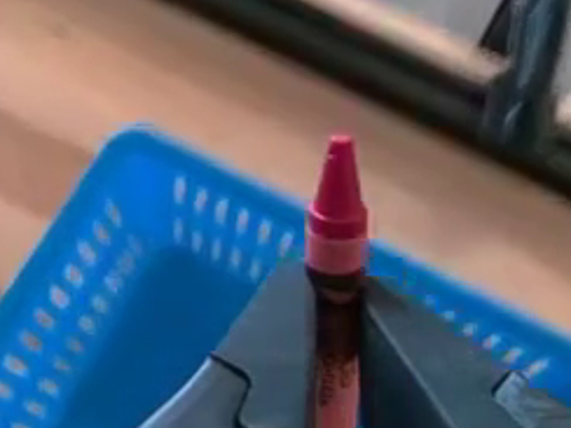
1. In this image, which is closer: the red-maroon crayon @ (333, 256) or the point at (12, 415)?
It's the red-maroon crayon @ (333, 256).
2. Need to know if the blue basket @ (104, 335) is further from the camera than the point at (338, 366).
Yes
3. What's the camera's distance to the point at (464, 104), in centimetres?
It's 27.1 centimetres away.
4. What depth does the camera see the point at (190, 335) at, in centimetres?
Around 24.7 centimetres.
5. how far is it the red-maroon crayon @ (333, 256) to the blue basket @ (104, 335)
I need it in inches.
About 6.2 inches apart.
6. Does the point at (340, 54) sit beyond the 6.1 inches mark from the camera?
Yes
